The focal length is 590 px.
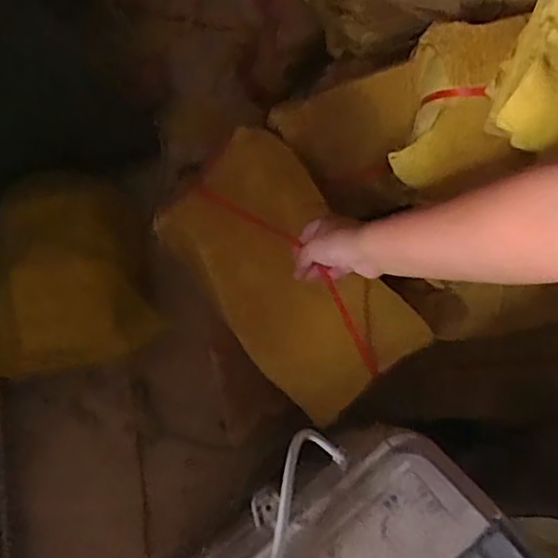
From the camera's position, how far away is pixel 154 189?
1.312 meters

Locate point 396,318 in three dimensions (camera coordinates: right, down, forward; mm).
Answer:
(149, 50, 748)

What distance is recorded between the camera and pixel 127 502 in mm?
1213

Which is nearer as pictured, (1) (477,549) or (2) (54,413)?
(1) (477,549)

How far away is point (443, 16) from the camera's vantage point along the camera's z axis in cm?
84.6

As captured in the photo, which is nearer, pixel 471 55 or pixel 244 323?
pixel 471 55

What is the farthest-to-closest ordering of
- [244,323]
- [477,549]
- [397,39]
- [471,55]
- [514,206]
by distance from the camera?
[397,39], [244,323], [471,55], [514,206], [477,549]

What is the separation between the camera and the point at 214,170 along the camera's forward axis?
2.613ft

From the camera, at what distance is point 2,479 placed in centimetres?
114.6

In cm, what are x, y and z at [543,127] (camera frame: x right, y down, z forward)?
(22.8, -13.0, 50.6)

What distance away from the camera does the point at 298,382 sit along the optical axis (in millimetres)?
757

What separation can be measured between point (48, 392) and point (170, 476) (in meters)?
0.306

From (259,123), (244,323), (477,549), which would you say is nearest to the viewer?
(477,549)

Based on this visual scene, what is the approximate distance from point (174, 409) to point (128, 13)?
1047 millimetres

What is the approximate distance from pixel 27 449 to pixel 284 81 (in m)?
0.921

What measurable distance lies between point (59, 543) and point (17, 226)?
63.2cm

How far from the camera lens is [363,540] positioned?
370 millimetres

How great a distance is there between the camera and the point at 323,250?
59.7 centimetres

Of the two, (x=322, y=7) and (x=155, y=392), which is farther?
(x=155, y=392)

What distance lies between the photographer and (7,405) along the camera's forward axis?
3.938ft

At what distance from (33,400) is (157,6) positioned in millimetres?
1046

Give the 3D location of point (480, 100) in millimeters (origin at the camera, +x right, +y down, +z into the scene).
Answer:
(217, -192, 631)

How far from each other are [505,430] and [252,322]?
0.438 m
